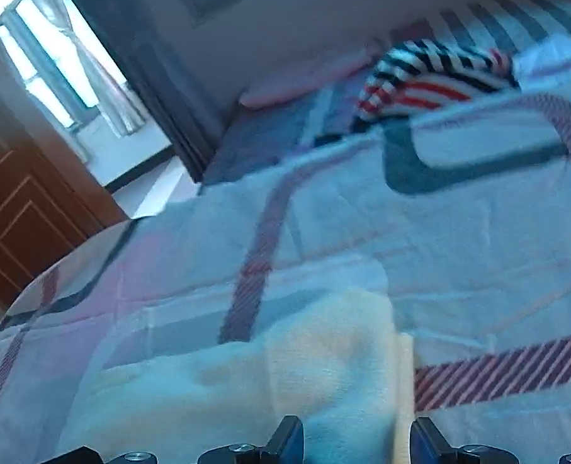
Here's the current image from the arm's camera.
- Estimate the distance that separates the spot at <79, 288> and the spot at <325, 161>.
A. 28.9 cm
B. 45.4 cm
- A.
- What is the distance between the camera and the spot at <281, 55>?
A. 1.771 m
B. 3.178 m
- A.
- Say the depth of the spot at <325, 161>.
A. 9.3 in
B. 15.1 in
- B.
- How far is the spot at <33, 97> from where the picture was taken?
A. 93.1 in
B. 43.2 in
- A.
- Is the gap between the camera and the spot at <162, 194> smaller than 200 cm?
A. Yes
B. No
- B.
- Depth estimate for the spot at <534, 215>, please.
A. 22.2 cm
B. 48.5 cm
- A.
